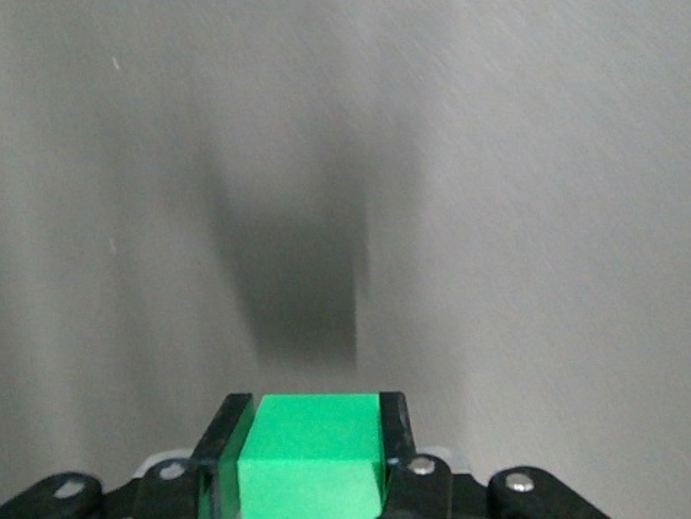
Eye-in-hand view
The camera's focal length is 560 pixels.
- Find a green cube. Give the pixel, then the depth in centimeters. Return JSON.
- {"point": [313, 492], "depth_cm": 13}
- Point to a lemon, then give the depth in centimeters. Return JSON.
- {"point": null, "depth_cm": null}
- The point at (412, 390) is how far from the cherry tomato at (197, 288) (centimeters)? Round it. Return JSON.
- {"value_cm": null}
